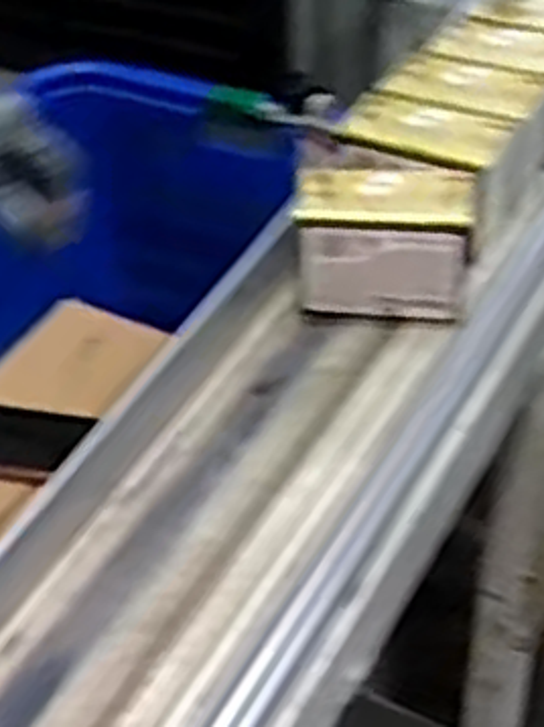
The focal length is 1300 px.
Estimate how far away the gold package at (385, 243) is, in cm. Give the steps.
Edges: (292, 216), (475, 216)
Physical size ≈ 13.3 cm
Apparent size = 475 - 292 = 183 px
Distance from the camera = focal length * physical size / apparent size = 1300 * 13.3 / 183 = 94.5 cm
